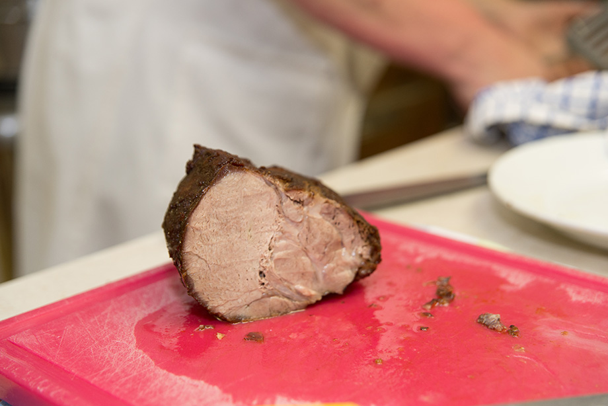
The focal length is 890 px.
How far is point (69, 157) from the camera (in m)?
0.956
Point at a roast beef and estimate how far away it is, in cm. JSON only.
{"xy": [262, 238], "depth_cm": 52.2}
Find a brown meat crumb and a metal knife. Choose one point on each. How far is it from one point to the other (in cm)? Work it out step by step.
Brown meat crumb: at (497, 324), depth ≈ 50.5 cm
Metal knife: at (412, 191), depth ≈ 73.8 cm
Difference in the image plane ≈ 8.1 cm
Depth difference = 73.8 - 50.5 = 23.3 cm
Distance = √(difference in the image plane² + depth difference²) = √(8.1² + 23.3²) = 24.7 cm
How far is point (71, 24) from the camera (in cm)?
92.3
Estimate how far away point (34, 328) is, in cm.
51.1
